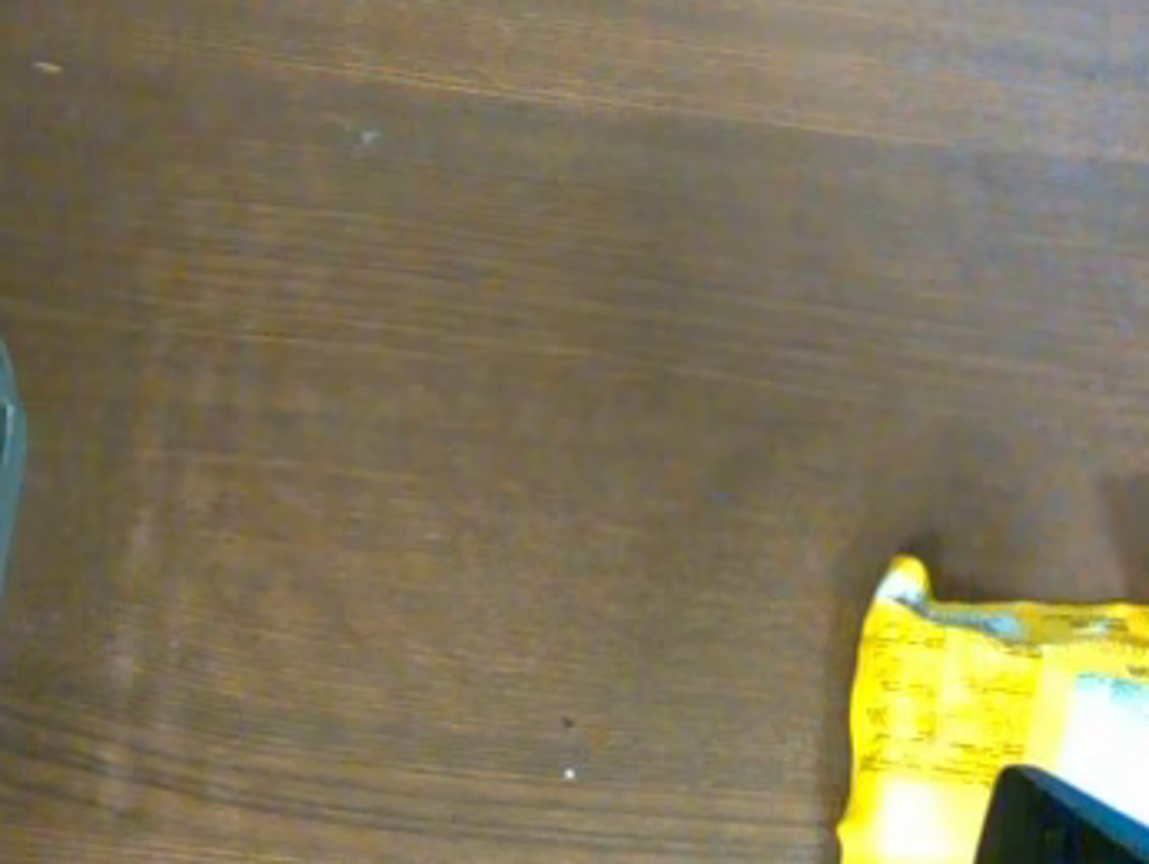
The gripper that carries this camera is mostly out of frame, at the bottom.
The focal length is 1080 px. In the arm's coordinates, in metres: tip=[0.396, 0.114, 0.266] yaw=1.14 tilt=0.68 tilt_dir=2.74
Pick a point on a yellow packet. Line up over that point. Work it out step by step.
Yellow packet: at (1024, 682)
Spot straight below the gripper: (461, 739)
Error right in the image ≈ 0.181 m
Error up in the image ≈ 0.020 m
Image right, in the arm's axes = (cos(yaw), sin(yaw)) = (cos(1.14), sin(1.14)) = (0.418, 0.909)
Image up, in the arm's axes = (-sin(yaw), cos(yaw)) = (-0.909, 0.418)
Move = error right × image right + error up × image up = 0.181 × (0.418, 0.909) + 0.020 × (-0.909, 0.418) = (0.057, 0.173) m
Target = tip + move = (0.396, 0.114) + (0.057, 0.173) = (0.453, 0.287) m
Length of the move = √(0.057² + 0.173²) = 0.182 m
Already lined up (within 0.02 m)? 0.182 ≥ 0.02, so no
